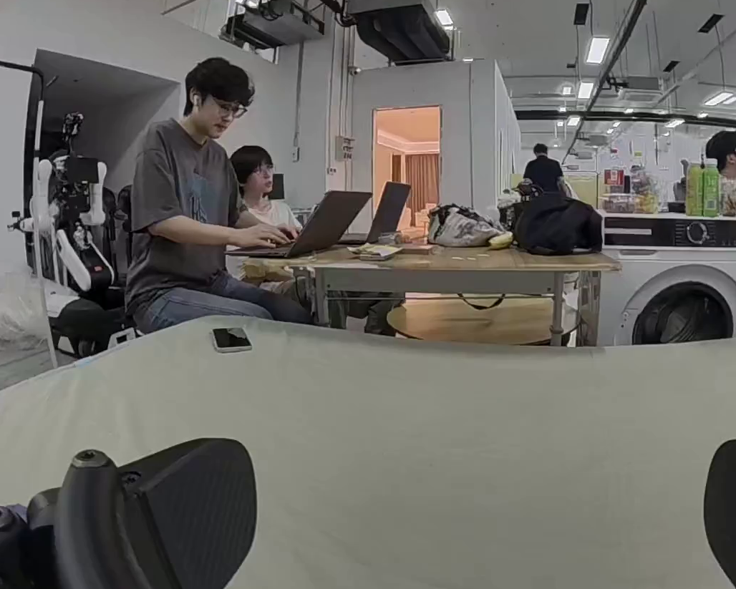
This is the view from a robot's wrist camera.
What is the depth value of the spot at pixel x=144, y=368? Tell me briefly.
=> Looks like 73 centimetres.
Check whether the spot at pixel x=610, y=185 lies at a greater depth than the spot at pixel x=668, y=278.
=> Yes.
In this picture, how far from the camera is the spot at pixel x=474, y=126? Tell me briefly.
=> 562 centimetres or so.
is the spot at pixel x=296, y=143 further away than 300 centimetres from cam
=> Yes.
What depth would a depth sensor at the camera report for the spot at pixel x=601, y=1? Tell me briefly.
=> 521 centimetres, roughly.
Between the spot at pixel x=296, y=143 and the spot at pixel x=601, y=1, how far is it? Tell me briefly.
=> Looks like 608 centimetres.
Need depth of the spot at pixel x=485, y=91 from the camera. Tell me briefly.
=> Around 546 centimetres.
